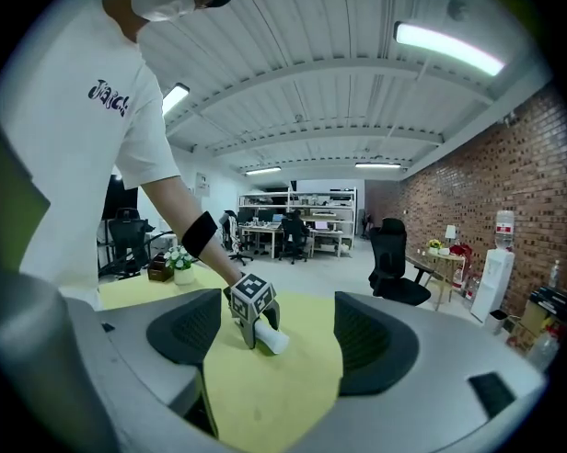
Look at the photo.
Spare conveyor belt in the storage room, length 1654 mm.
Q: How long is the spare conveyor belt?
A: 1654 mm
Q: Straight-line distance, the point at (350, 244) to the bottle at (271, 340)? Reply in plain English.
A: The distance is about 13.5 ft.
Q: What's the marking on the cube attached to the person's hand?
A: It has black-and-white square fiducial-style markers on its faces.
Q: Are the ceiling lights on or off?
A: On
Q: nearer the camera? the bottle at (271, 340) or the point at (350, 244)
Reply in plain English.
A: The bottle at (271, 340) is closer.
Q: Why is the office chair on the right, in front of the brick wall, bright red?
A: That office chair is black, not red.
